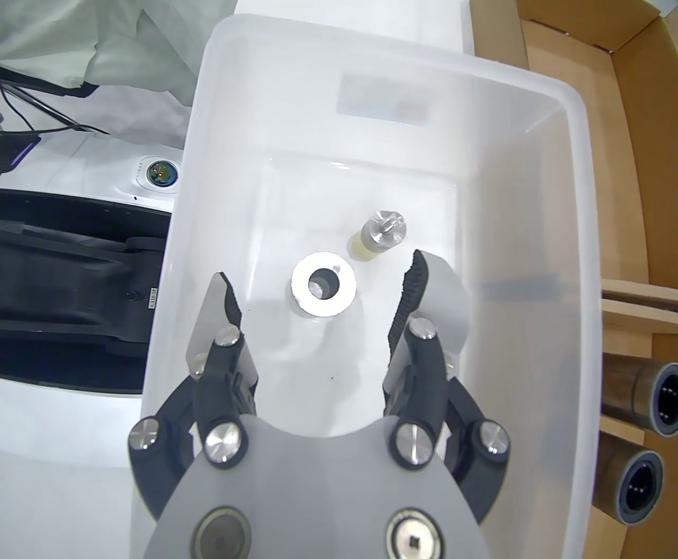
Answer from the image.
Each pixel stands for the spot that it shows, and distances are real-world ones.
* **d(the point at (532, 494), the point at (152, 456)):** 0.178 meters
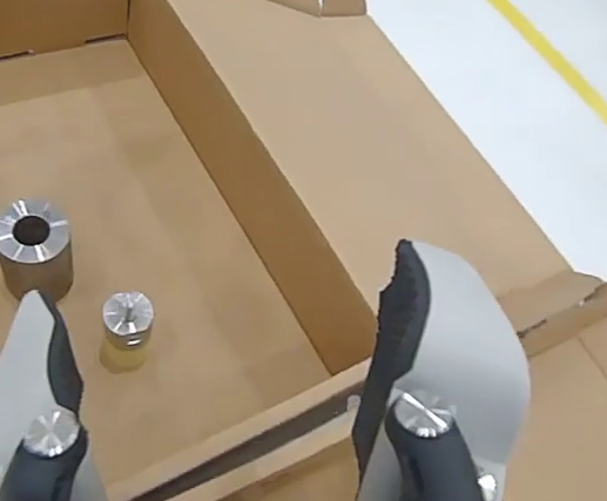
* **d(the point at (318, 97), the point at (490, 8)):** 1.700 meters
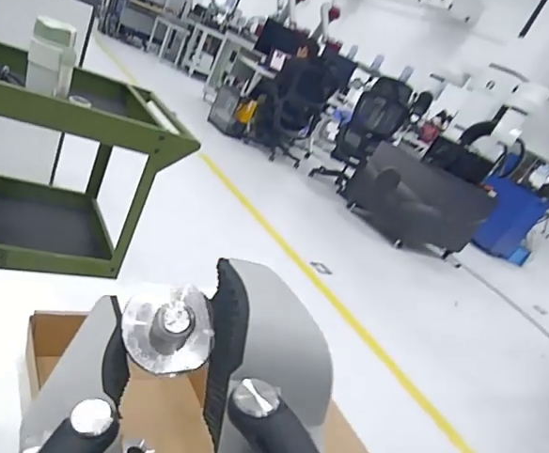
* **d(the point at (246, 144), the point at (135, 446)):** 4.588 meters
